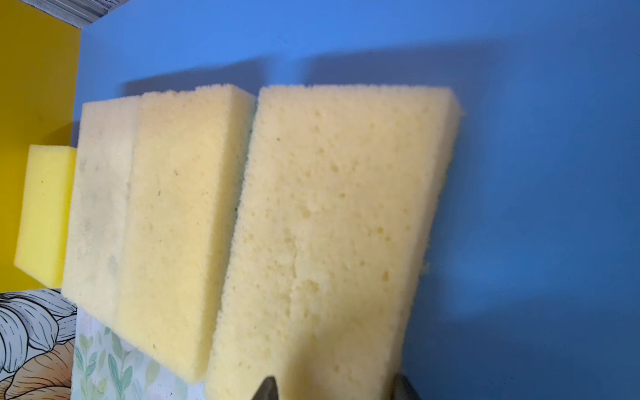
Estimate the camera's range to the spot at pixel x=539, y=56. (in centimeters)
Approximately 8.5 centimeters.

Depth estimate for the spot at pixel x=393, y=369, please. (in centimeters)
Approximately 8.6 centimeters.

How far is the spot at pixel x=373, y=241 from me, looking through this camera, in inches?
Approximately 3.5 inches.

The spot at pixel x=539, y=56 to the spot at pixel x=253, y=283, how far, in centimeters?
Approximately 11.1 centimeters.

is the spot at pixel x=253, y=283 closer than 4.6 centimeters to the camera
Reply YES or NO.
NO.

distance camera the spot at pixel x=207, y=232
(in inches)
Approximately 4.9 inches.

